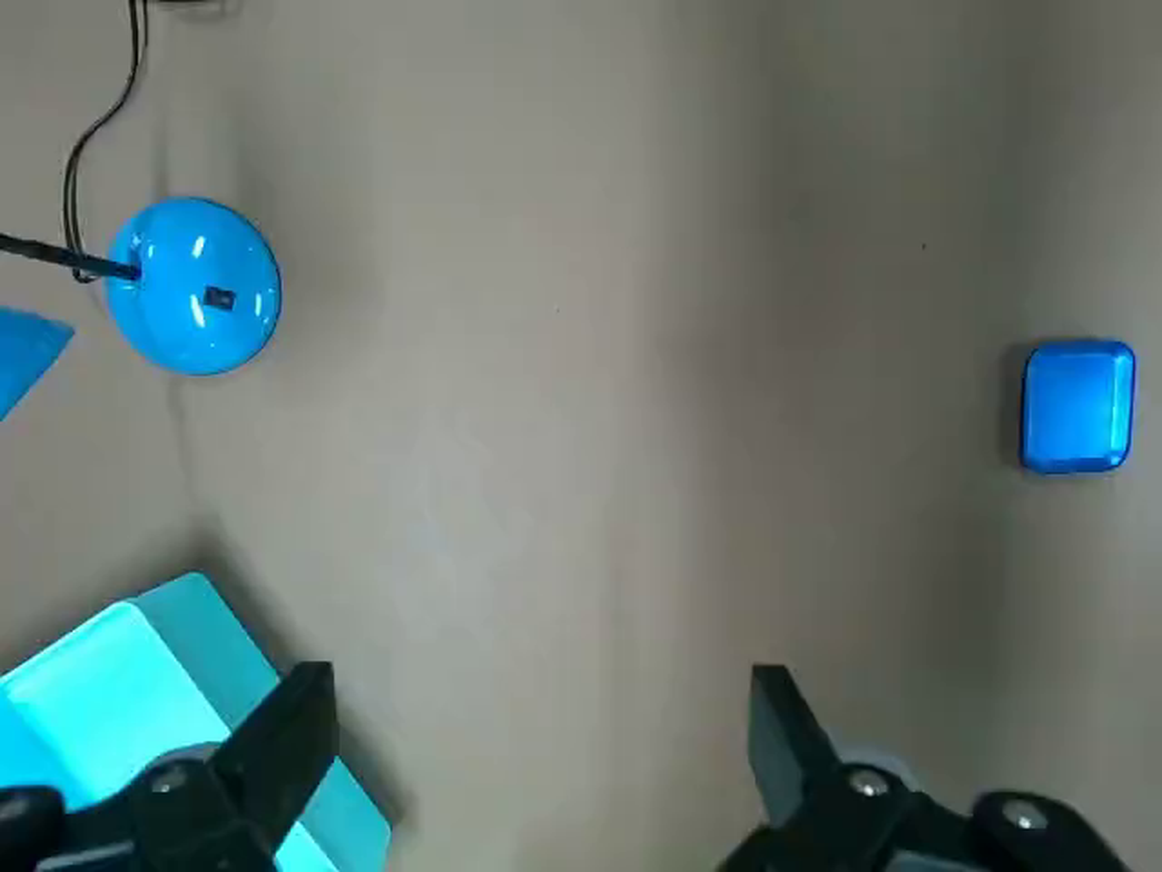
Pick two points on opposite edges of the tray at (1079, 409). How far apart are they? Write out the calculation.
True span ≈ 10.5 cm
Edge pixels: (1079, 340), (1079, 471)
Apparent span = 471 - 340 = 131 px
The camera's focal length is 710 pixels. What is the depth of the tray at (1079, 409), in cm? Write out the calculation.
Distance = focal length × true span / apparent span = 710 × 10.5 / 131 = 56.9 cm
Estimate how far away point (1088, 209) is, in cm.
56.6
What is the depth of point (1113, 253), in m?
0.57
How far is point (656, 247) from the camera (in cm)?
57.3
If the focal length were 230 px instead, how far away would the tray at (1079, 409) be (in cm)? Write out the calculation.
Distance = focal length × true span / apparent span = 230 × 10.5 / 131 = 18.4 cm
